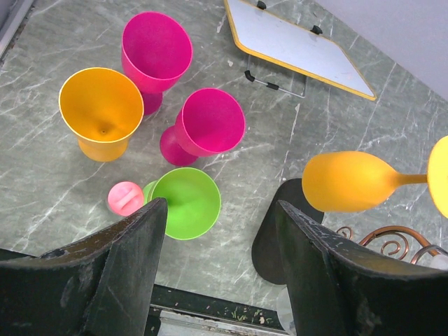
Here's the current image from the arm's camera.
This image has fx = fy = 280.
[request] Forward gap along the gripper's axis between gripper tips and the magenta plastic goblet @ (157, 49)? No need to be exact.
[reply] 11 inches
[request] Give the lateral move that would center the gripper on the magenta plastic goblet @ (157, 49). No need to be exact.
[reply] Left: 4 inches
